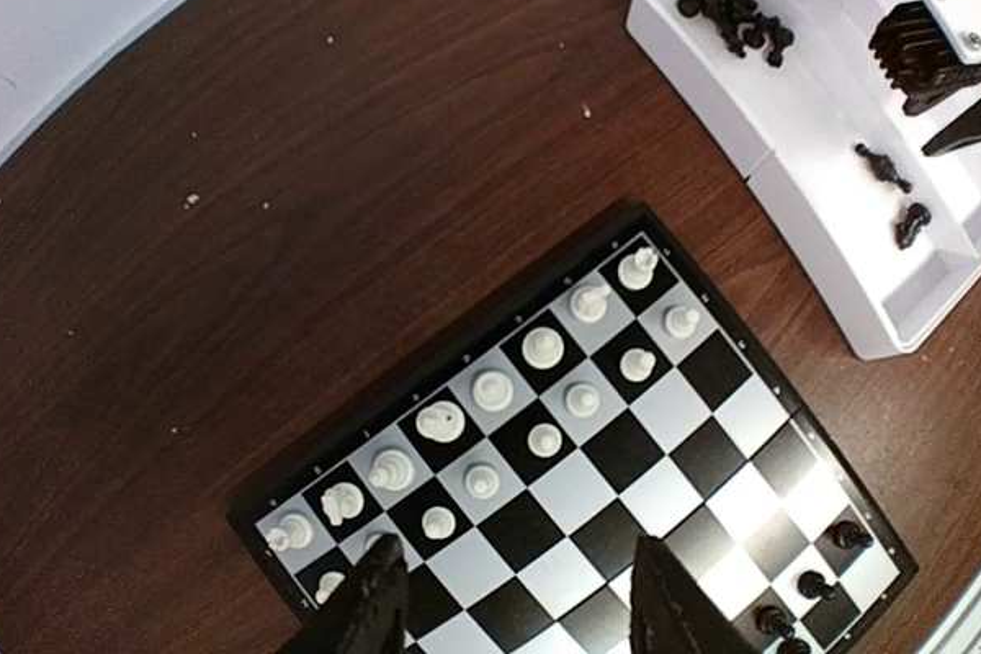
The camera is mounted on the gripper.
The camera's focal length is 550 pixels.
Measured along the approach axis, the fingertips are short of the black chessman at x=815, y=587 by 0.082 m.
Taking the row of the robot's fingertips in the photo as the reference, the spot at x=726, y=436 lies above it.
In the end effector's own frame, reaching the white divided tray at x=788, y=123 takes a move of 0.173 m to the right, 0.047 m up and 0.268 m forward.
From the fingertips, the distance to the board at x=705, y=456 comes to 0.191 m.
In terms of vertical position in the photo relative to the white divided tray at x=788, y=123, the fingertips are further down.
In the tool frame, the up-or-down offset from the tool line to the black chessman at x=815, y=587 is 0.159 m down.
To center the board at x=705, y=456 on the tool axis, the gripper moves 0.093 m to the right and 0.100 m down.
